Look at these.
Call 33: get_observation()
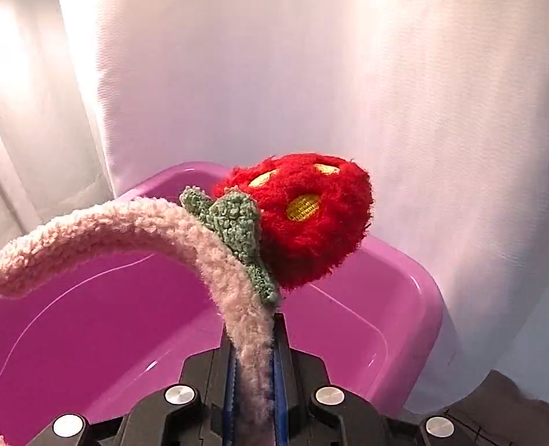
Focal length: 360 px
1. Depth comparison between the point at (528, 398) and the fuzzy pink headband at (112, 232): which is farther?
The point at (528, 398).
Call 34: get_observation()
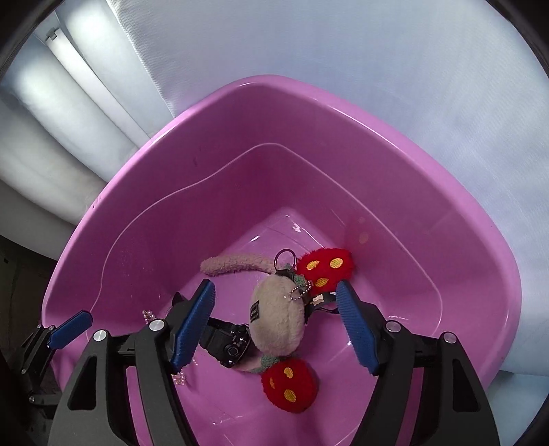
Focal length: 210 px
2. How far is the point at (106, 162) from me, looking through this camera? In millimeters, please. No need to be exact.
273 mm.
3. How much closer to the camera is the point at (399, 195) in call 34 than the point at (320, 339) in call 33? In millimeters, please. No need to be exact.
205 mm.
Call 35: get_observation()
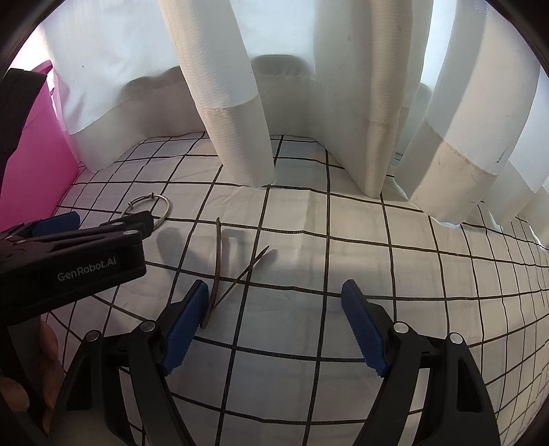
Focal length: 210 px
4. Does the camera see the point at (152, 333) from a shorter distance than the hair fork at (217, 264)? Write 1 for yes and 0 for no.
1
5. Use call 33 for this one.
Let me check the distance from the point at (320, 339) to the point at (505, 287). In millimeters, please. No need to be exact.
173 mm.
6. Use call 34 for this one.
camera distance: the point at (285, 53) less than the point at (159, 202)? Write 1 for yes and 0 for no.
1
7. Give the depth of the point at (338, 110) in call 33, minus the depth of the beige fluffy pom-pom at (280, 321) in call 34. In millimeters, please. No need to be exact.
48 mm.
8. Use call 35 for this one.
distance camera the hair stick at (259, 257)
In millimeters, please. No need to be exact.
135 mm.
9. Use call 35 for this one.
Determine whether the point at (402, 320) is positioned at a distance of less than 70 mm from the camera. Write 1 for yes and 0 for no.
0
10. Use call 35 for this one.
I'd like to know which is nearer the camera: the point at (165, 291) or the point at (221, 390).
The point at (221, 390).
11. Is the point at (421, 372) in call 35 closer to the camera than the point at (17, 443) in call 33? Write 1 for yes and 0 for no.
1
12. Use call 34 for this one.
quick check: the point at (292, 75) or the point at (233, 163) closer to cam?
The point at (292, 75).
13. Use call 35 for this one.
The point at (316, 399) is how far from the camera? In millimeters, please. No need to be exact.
88 mm.
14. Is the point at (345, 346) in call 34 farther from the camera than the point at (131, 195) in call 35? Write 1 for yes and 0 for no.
1
